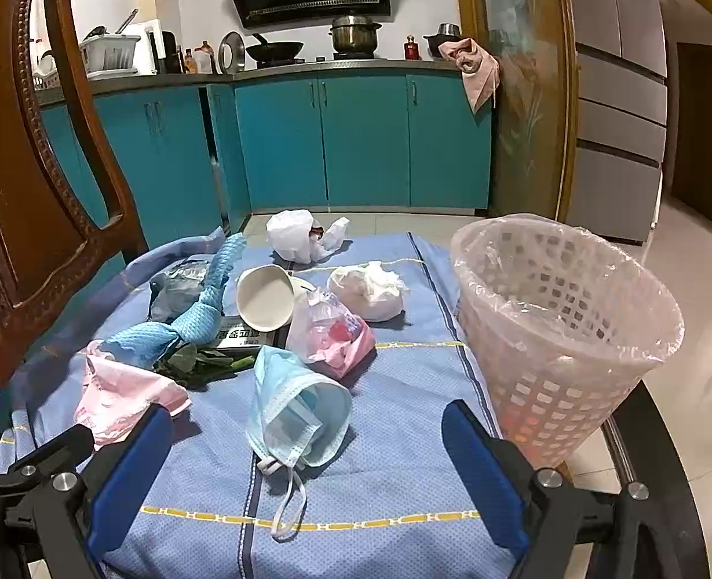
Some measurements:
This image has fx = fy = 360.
Of the lined white basket located at (564, 332) and pixel (291, 6), which has the smaller depth? Reply in plain English.

The lined white basket located at (564, 332) sits closer.

Can you tell me which is farther away, the white bag located at (295, 234) or the tipped white paper cup located at (266, 298)? Reply in plain English.

The white bag is farther.

Tell me the distance from the camera to the blue face mask located at (298, 414). Measure in metres. A rough figure will do. Reply in plain English.

It's roughly 0.19m from the lens.

In terms of distance from the camera, does pixel (462, 217) exceed pixel (604, 304)? Return a boolean.

True

is pixel (148, 233) nearer to camera compared to pixel (101, 400)
Return a boolean.

False

Pixel (450, 389) — depth, in metres? A rough figure will do. Reply in plain English.

0.26m.

